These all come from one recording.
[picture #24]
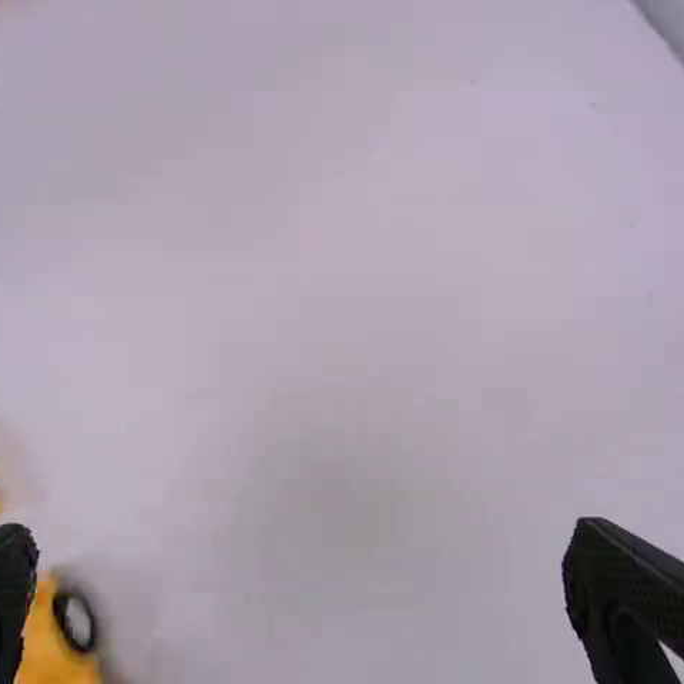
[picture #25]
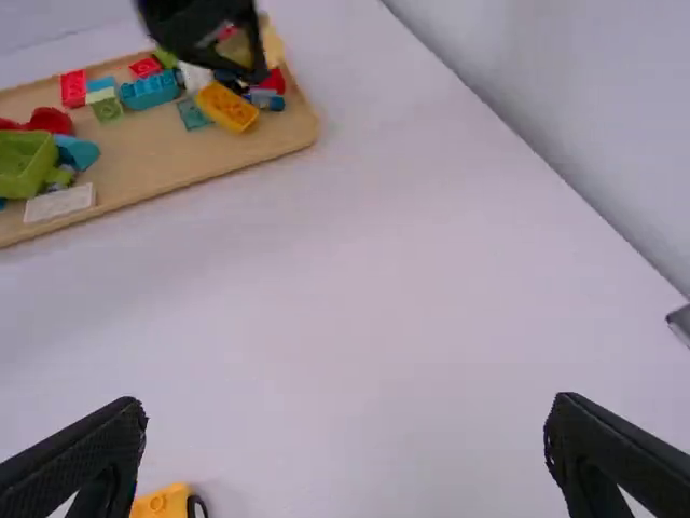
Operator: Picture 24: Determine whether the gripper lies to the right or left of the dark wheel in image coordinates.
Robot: right
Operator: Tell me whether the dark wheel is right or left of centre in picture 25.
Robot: left
